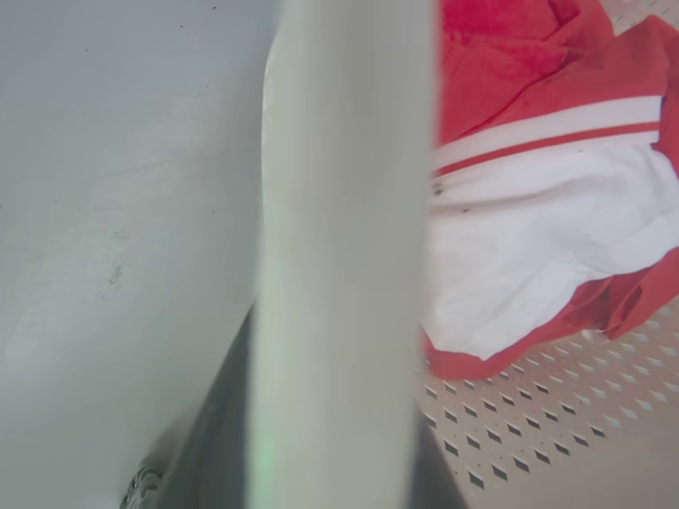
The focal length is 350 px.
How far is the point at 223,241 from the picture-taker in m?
0.31

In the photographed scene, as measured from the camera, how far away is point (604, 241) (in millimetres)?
148

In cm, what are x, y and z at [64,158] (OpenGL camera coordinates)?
(-21.9, 7.7, -25.7)

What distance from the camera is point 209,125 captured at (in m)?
0.27

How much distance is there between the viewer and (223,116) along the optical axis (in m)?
0.27

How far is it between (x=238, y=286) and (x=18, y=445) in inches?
11.36

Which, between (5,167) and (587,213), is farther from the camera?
(5,167)

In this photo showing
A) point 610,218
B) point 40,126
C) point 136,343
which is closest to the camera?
point 610,218

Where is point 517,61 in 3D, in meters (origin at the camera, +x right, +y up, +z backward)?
(0.076, 0.083, -0.147)

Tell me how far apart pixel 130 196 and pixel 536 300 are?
0.30 m

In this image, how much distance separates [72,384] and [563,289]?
1.354 ft

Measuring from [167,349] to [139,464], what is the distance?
16.0 centimetres

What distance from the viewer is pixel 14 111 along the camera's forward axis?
0.23 meters

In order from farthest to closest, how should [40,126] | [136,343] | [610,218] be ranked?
[136,343] > [40,126] > [610,218]

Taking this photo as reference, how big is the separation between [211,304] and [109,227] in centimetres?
11.3

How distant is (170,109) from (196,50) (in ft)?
0.16

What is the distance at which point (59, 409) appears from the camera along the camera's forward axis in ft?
1.07

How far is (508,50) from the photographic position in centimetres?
14.6

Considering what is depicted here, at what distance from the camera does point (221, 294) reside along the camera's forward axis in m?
0.33

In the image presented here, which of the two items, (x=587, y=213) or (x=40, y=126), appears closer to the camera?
(x=587, y=213)

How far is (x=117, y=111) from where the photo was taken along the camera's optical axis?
25.6 cm

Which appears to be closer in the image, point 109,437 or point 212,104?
point 212,104

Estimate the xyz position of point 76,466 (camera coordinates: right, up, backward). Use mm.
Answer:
(-287, -232, -355)
